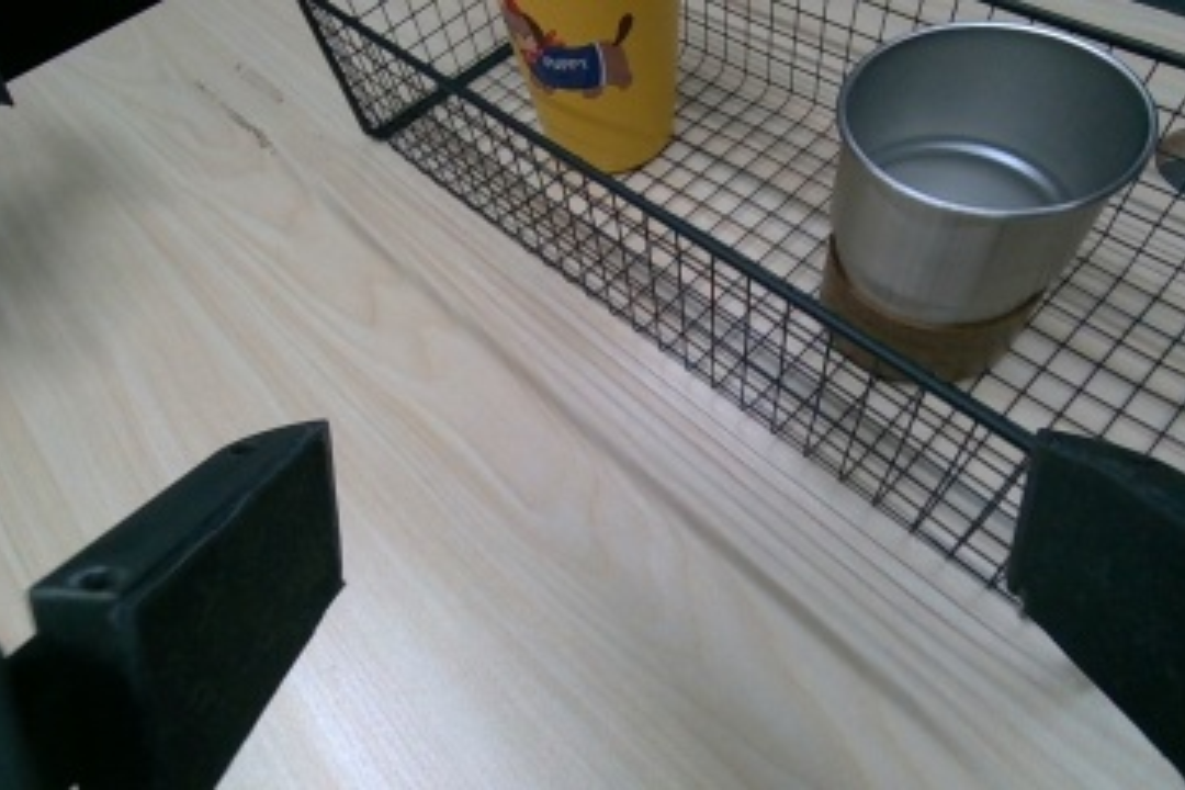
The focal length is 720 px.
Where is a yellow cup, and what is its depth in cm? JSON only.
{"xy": [594, 44], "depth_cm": 25.9}
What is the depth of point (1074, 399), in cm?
23.3
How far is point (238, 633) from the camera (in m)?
0.070
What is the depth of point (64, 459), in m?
0.280
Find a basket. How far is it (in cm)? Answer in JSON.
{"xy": [1147, 367], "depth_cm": 23.6}
